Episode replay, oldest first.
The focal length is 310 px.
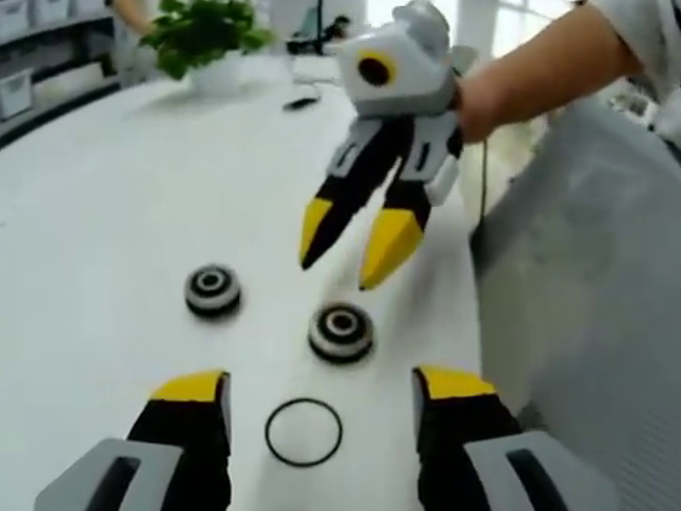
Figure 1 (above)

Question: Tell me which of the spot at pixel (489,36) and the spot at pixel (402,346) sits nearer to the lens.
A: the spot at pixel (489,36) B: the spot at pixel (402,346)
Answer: B

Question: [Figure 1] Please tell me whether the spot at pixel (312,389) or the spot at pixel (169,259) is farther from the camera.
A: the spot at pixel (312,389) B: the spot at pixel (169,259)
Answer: B

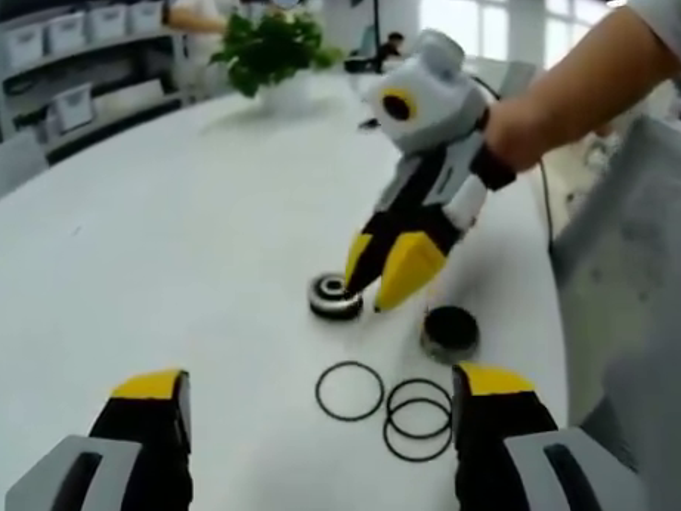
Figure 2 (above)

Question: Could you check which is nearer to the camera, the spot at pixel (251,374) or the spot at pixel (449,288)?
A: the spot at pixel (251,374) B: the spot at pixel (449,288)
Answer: A

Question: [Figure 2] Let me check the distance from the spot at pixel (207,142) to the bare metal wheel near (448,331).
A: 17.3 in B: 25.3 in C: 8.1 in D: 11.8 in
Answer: B

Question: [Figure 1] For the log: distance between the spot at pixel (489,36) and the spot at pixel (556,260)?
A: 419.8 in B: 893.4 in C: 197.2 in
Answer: C

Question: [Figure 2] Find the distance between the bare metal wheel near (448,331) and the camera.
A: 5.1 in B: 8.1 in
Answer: B

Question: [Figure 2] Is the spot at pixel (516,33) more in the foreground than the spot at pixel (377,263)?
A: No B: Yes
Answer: A

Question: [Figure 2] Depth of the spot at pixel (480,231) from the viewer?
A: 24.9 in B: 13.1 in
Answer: B

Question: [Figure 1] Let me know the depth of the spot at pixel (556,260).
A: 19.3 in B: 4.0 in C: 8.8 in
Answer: C

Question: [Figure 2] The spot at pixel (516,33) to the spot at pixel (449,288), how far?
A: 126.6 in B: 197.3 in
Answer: B

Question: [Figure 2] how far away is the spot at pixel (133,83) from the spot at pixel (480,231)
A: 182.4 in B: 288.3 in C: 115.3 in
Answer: C

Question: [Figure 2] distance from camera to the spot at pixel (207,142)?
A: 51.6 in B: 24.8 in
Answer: B

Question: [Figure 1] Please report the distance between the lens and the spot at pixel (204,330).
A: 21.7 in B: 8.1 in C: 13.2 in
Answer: B

